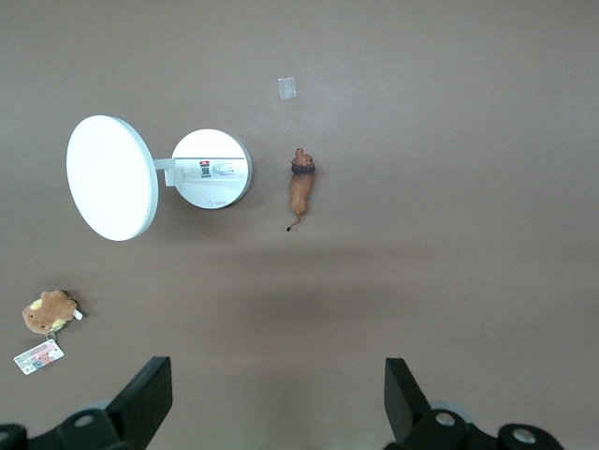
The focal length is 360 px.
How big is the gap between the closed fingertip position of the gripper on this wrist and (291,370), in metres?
0.496

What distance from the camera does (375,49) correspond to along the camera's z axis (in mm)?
526

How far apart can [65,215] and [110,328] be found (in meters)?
0.208

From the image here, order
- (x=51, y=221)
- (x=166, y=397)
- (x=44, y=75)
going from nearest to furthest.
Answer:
(x=166, y=397), (x=44, y=75), (x=51, y=221)

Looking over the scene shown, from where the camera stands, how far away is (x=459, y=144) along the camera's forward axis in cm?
54.4

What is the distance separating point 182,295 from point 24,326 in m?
0.299

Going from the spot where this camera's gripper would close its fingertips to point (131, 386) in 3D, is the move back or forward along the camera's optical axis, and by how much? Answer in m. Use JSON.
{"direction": "back", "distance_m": 0.040}

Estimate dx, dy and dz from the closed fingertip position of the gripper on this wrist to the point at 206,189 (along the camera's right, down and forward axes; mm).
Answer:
(-134, -121, 382)

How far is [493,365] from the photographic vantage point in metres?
0.604

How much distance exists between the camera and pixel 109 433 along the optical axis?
97 mm

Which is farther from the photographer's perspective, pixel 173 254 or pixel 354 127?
pixel 173 254

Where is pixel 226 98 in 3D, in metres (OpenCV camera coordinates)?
(-0.115, -0.198, 0.550)

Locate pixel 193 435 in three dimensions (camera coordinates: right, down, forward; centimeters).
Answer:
(-20.0, 37.8, 66.1)

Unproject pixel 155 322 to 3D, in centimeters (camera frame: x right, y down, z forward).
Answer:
(-25.3, 16.2, 62.4)

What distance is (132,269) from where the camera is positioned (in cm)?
60.9

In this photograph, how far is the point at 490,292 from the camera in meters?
0.582

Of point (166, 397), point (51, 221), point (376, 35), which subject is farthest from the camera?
point (51, 221)

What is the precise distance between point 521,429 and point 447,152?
19.96 inches

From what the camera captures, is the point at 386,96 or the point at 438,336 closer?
the point at 386,96

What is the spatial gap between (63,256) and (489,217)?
70.2 centimetres

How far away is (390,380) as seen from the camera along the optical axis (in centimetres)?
14.0

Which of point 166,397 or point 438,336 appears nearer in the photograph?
point 166,397

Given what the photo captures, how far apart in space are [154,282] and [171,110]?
0.928 feet

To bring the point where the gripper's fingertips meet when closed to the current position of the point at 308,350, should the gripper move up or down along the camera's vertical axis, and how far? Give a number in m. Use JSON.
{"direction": "down", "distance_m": 0.144}

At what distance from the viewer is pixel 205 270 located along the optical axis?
23.68 inches

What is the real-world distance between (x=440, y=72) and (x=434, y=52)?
0.099ft

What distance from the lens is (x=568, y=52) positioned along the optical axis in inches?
20.21
